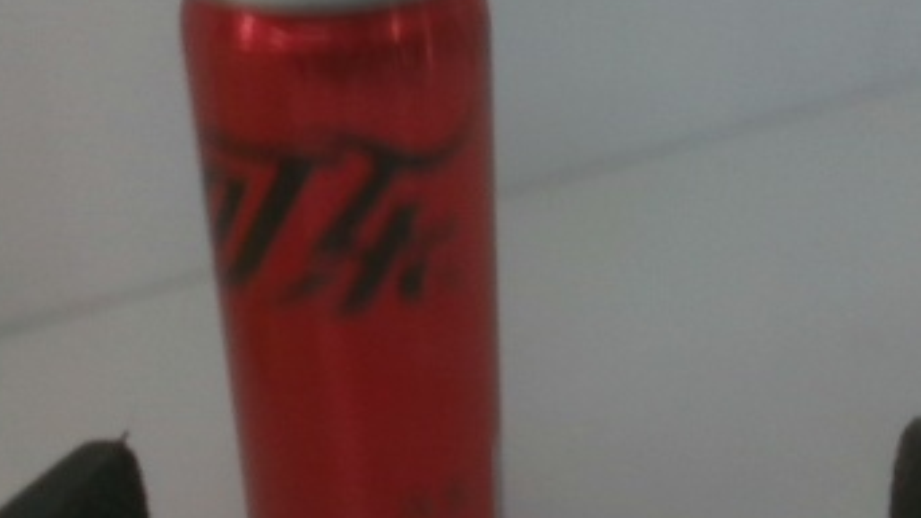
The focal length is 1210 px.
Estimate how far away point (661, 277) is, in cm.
41.8
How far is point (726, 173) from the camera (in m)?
0.492
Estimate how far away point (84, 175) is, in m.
0.376
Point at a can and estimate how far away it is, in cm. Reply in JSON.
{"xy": [347, 264], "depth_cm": 21.2}
